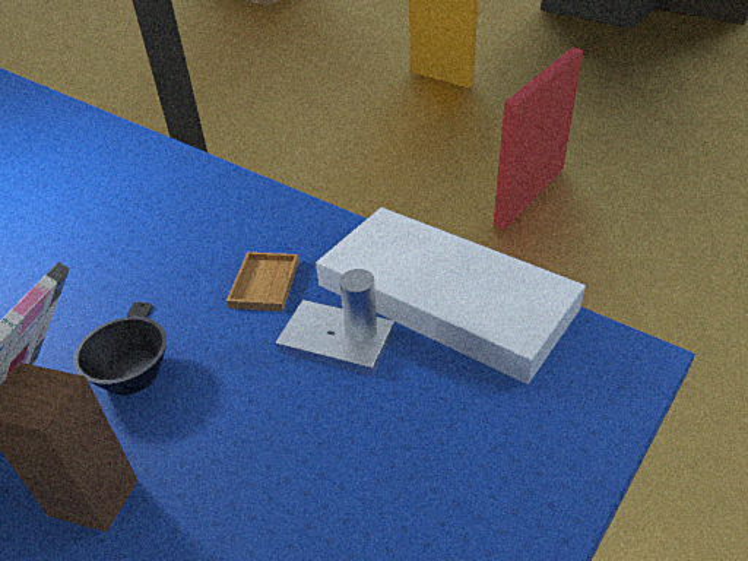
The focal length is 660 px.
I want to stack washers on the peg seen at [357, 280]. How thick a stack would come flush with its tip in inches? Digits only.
2.5
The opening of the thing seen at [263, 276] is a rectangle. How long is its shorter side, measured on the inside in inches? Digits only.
2.1
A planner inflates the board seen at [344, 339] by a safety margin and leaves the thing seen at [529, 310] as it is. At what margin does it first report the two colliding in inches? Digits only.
0.3
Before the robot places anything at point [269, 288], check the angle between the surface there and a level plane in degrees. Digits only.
0
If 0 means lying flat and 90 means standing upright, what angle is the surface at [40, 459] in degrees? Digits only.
90
